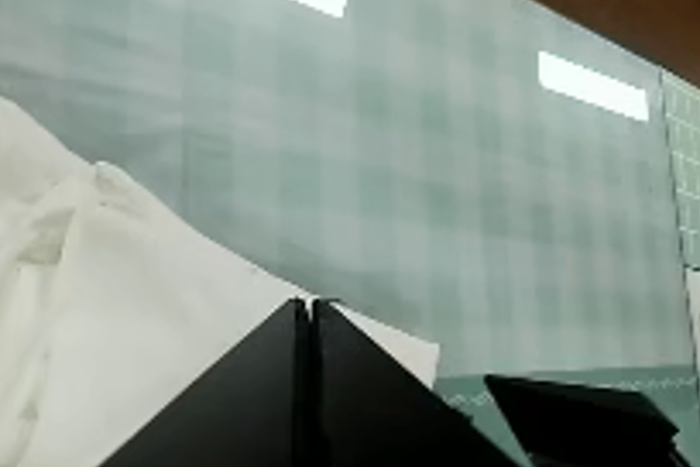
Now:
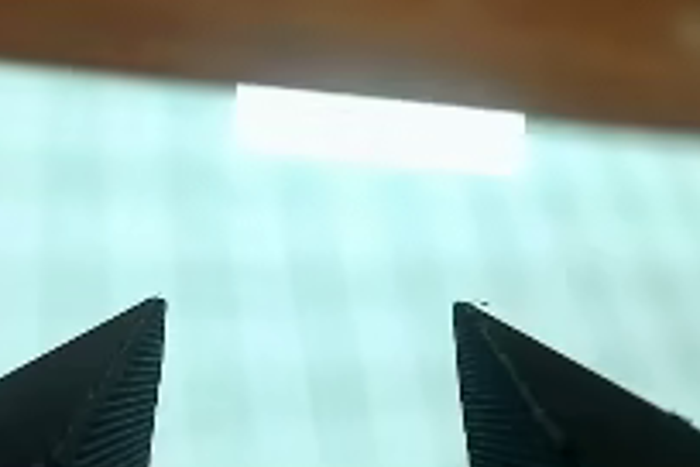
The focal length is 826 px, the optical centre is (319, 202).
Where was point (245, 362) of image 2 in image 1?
[118, 116]
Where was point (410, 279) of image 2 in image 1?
[280, 83]
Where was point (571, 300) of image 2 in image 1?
[409, 143]
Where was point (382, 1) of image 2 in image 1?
out of view
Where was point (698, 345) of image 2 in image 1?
[495, 209]
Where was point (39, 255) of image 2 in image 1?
out of view
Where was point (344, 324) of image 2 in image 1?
[216, 107]
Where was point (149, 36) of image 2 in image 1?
out of view
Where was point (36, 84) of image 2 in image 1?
out of view
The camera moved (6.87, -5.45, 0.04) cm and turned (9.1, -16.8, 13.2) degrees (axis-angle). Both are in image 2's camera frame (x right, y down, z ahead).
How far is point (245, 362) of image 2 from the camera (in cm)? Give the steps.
In image 1: (118, 116)
Lens distortion: small
With the camera's turn undone = (118, 116) rotated by (-9.1, 16.8, -13.2) degrees = (364, 267)
Disparity in x = 364 - 245 = 119 px
Pixels from centre = 364 - 319 = 45 px
Depth = (focal length · move right - pixels from centre · move ahead) / disparity = (826 · 6.87 - 45 · 0.04) / 119 = (5674.62 - 1.8) / 119 = 5672.82 / 119 = 47.7 cm
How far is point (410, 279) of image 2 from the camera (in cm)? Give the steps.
In image 1: (280, 83)
Lens distortion: small
With the camera's turn undone = (280, 83) rotated by (-9.1, 16.8, -13.2) degrees = (512, 197)
Disparity in x = 512 - 410 = 102 px
Pixels from centre = 512 - 319 = 193 px
Depth = (focal length · move right - pixels from centre · move ahead) / disparity = (826 · 6.87 - 193 · 0.04) / 102 = (5674.62 - 7.72) / 102 = 5666.9 / 102 = 55.6 cm
